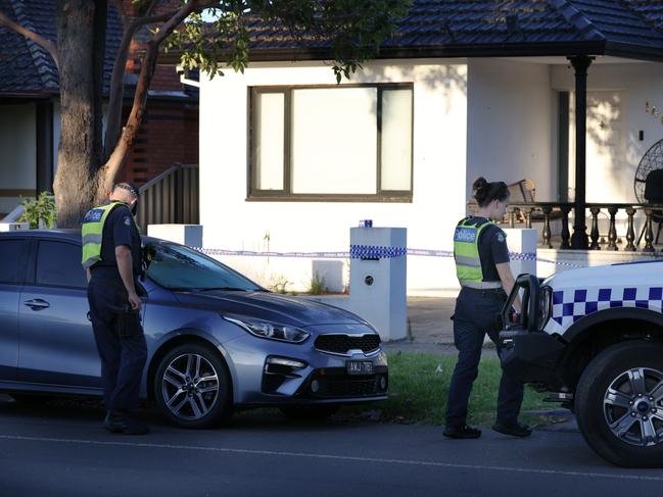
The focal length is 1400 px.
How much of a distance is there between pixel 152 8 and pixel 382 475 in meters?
7.34

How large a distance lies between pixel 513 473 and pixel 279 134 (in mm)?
11906

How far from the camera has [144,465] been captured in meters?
8.37

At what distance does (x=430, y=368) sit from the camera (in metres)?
12.0

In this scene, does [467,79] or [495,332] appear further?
[467,79]

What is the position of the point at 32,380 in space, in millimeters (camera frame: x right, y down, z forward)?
(-2210, 973, 10328)

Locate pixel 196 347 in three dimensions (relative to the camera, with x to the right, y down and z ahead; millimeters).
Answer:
(-943, 693, 9781)

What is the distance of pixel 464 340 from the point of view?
9.40 metres

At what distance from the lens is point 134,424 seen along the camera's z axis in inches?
384

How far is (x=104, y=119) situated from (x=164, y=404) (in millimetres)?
14364

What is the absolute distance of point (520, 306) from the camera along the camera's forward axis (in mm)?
8883

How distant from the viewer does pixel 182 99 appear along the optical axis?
25531 millimetres

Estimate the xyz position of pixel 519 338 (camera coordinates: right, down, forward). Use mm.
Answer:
(1137, 544, 8461)

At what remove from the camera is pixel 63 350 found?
10219mm

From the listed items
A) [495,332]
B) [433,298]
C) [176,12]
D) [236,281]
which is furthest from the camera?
[433,298]

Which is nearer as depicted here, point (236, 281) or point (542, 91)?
point (236, 281)

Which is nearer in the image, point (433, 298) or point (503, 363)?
point (503, 363)

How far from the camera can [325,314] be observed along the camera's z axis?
10.2 metres

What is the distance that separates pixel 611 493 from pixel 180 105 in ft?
63.3

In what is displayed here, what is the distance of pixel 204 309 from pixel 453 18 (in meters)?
9.47

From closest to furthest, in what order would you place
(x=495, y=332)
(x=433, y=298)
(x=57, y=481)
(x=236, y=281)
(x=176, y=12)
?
(x=57, y=481)
(x=495, y=332)
(x=236, y=281)
(x=176, y=12)
(x=433, y=298)

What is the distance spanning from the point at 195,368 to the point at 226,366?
9.8 inches

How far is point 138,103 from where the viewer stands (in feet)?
44.2
